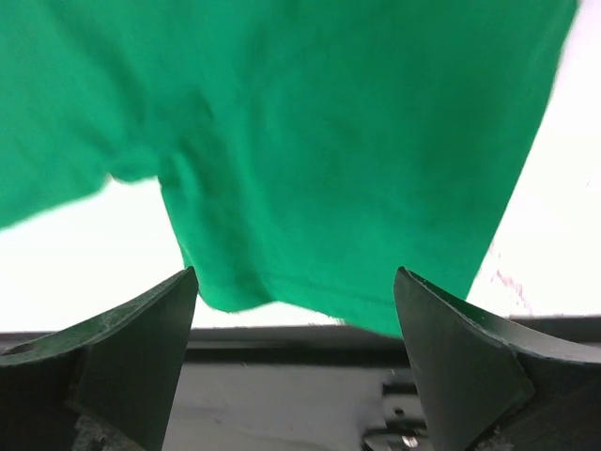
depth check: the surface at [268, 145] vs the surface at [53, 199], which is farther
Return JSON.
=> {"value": "surface at [53, 199]"}
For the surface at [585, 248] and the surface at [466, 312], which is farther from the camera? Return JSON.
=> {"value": "surface at [585, 248]"}
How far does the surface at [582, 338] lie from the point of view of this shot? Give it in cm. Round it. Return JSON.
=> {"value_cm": 18}
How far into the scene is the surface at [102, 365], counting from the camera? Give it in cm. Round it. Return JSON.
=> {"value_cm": 8}
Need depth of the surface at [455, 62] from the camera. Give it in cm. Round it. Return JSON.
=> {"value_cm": 14}
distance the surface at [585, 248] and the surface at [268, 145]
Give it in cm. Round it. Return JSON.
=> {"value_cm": 15}
